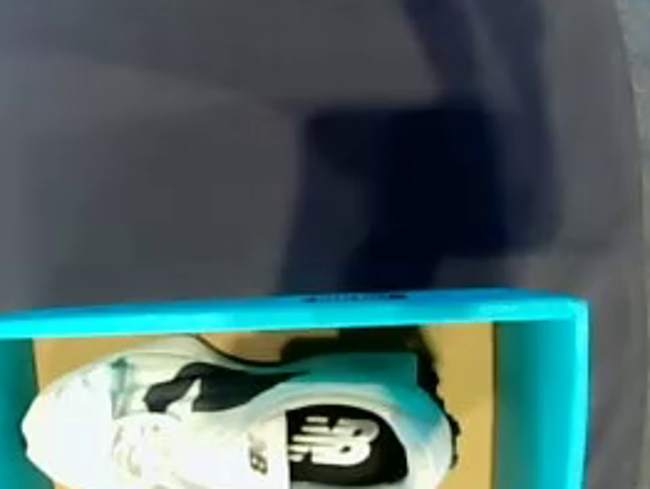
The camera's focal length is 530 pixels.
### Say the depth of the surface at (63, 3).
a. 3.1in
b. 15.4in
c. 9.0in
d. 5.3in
b.

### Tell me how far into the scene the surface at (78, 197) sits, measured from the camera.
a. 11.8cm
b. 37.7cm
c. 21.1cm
b.

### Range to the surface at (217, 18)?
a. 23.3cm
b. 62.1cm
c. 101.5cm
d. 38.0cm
d.

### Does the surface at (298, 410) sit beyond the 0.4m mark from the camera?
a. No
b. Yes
a.

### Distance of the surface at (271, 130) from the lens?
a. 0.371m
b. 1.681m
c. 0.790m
a.

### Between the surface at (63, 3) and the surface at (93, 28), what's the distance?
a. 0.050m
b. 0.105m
a.

